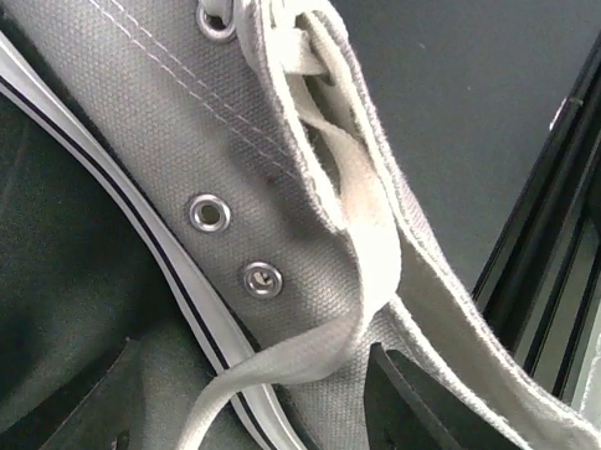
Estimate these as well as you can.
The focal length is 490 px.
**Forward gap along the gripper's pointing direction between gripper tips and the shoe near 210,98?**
2.0 cm

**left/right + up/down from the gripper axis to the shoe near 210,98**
left by 0.9 cm / up by 5.0 cm

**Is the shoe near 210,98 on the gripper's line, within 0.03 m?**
nope

